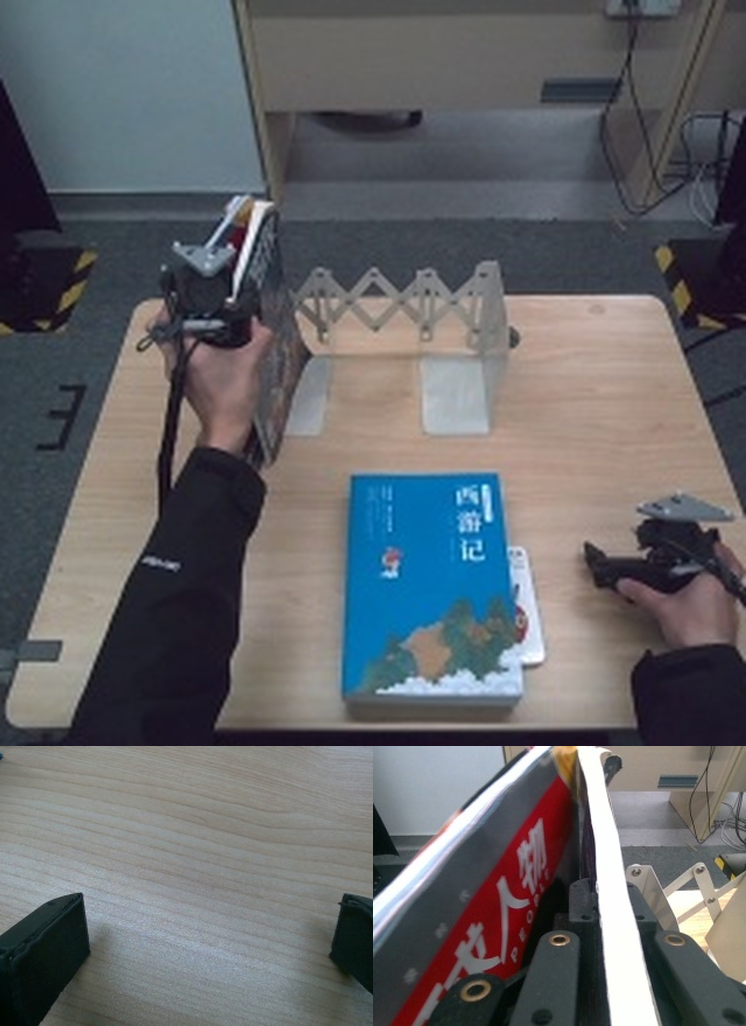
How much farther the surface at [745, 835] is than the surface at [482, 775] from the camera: 0.30 m.
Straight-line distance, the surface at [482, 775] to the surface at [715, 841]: 1.49 m.
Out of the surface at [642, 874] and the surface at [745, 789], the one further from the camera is the surface at [745, 789].
